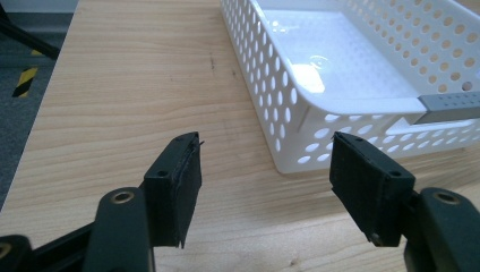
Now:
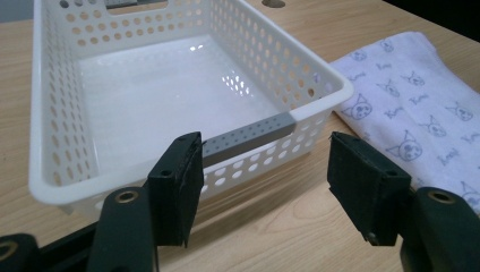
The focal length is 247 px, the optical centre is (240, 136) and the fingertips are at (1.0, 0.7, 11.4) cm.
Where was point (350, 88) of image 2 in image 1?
out of view
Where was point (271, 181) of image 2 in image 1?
[425, 165]
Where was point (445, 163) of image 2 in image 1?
out of view
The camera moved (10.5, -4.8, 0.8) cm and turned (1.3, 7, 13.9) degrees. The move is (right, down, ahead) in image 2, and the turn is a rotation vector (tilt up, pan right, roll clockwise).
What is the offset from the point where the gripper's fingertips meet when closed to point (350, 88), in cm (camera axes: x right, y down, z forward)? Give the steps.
Same point in image 1: out of view, so can't triangulate
Estimated depth ≈ 18.2 cm
Right of the camera = (x − centre x) × depth ÷ focal length = (350 − 240) × 18.2 ÷ 247 = 8.1 cm
Down from the camera = (y − centre y) × depth ÷ focal length = (88 − 136) × 18.2 ÷ 247 = -3.5 cm
From the fingertips = (right, down, depth) − fingertips = (8.1, -3.5, 18.2) − (1.0, 0.7, 11.4) = (7.1, -4.2, 6.8) cm
Between the fingers? no
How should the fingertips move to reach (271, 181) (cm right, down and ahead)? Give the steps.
Same point in image 1: (425, 165)
Lens distortion: small
Without the rotation = (425, 165) rotated by (-1.3, -7, -13.9) degrees = (384, 130)
Disparity in x = 384 − 271 = 113 px
Pixels from centre = 384 − 240 = 144 px
Depth = (focal length × move right − pixels from centre × move ahead) ÷ disparity = (247 × 10.5 − 144 × 0.8) ÷ 113 = (2593.5 − 115.2) ÷ 113 = 2478.3 ÷ 113 = 21.9 cm
Right of the camera = (x − centre x) × depth ÷ focal length = (271 − 240) × 21.9 ÷ 247 = 2.7 cm
Down from the camera = (y − centre y) × depth ÷ focal length = (181 − 136) × 21.9 ÷ 247 = 4.0 cm
From the fingertips = (right, down, depth) − fingertips = (2.7, 4.0, 21.9) − (1.0, 0.7, 11.4) = (1.7, 3.3, 10.5) cm
Between the fingers? no
